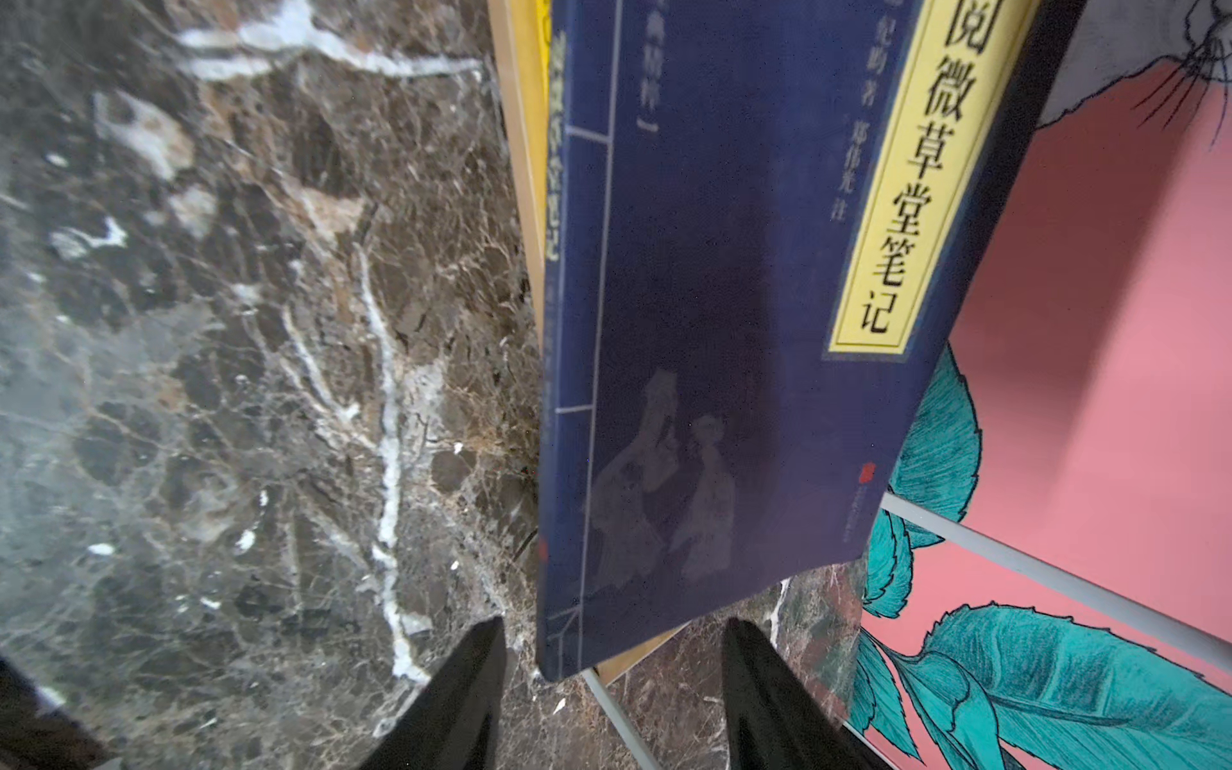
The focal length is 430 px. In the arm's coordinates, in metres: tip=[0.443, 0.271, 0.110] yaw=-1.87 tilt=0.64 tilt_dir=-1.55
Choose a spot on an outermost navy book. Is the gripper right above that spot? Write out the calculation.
Outermost navy book: at (785, 148)
Spot straight below the gripper: (467, 484)
Offset right in the image ≈ 0.050 m
Offset up in the image ≈ 0.098 m
Image right, in the arm's axes = (cos(yaw), sin(yaw)) = (cos(-1.87), sin(-1.87)) = (-0.295, -0.956)
Image up, in the arm's axes = (-sin(yaw), cos(yaw)) = (0.956, -0.295)
Move = offset right × image right + offset up × image up = 0.050 × (-0.295, -0.956) + 0.098 × (0.956, -0.295) = (0.079, -0.077) m
Target = tip + move = (0.443, 0.271) + (0.079, -0.077) = (0.522, 0.194) m
Length of the move = √(0.079² + (-0.077)²) = 0.110 m
Lined up (within 0.02 m)? 0.110 ≥ 0.02, so no
